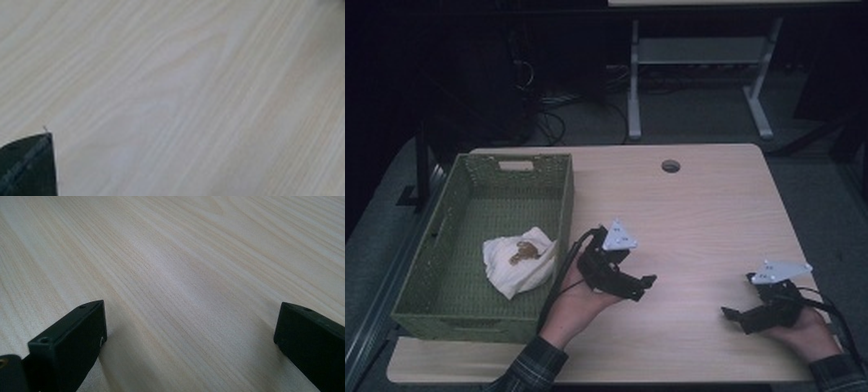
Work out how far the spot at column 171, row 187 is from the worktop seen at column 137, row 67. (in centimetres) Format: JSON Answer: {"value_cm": 8.5}
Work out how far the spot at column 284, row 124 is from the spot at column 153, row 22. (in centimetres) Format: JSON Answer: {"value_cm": 11.4}
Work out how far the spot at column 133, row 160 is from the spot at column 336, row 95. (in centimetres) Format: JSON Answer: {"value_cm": 13.1}
